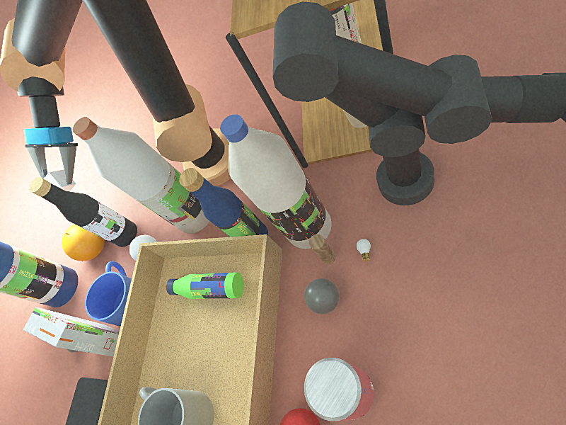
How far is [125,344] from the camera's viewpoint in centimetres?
70.3

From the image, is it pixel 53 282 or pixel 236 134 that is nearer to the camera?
pixel 236 134

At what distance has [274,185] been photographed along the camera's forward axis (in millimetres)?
534

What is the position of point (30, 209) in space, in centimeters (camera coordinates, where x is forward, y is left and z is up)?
(104.5, 65.1, 0.8)

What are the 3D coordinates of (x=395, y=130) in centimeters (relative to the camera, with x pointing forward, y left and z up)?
(51.9, -14.4, 10.5)

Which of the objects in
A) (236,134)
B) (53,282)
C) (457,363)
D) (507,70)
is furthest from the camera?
(53,282)

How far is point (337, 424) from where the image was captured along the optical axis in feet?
1.936

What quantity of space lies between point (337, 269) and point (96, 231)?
481 millimetres

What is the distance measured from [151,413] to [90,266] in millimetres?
391

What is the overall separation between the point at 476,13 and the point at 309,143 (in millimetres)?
424

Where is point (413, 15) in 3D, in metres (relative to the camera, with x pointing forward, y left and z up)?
(0.868, -0.279, 0.421)

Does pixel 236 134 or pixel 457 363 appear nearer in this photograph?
pixel 236 134

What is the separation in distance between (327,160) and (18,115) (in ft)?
3.405

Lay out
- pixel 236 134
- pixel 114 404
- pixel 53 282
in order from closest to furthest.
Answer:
pixel 236 134
pixel 114 404
pixel 53 282

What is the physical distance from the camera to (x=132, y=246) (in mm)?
796

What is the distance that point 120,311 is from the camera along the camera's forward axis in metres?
0.726

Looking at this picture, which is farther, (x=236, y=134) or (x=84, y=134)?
(x=84, y=134)

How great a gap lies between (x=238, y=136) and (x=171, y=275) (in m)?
0.420

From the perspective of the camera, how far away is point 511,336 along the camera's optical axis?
561 millimetres

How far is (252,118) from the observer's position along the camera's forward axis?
2.971 feet

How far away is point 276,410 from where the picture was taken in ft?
2.060

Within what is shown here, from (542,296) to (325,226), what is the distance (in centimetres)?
33.1

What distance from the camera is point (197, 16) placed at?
3.756 feet
